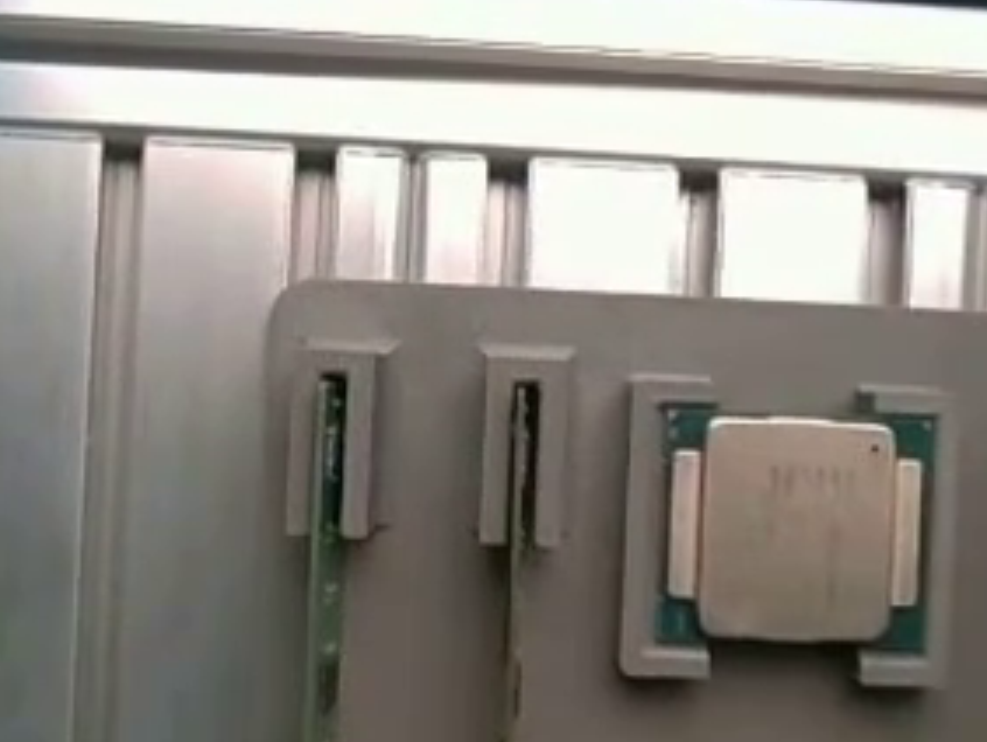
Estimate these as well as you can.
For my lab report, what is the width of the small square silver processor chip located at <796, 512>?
Roughly 38 millimeters.
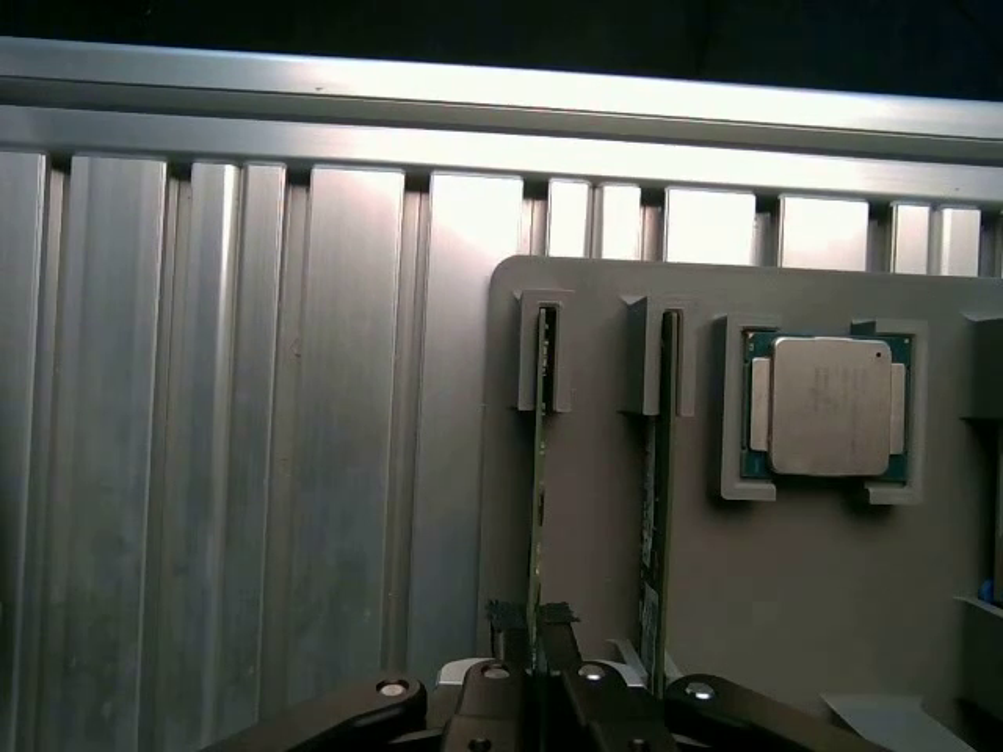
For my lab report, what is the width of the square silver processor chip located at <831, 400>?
Roughly 39 millimeters.
